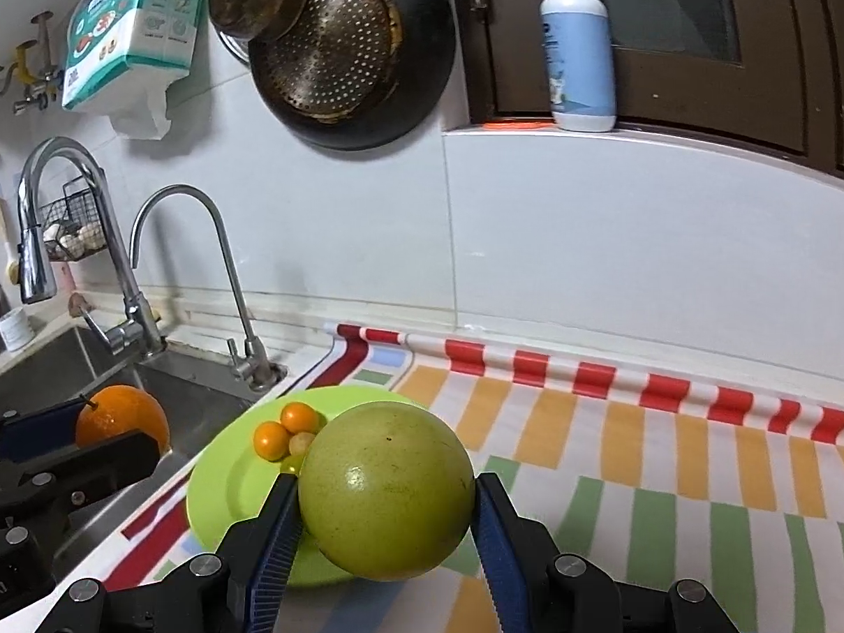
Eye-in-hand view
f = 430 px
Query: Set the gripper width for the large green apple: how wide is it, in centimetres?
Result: 4.4
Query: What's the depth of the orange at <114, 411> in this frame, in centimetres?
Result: 14.1
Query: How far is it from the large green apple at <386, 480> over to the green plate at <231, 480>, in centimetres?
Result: 28.9
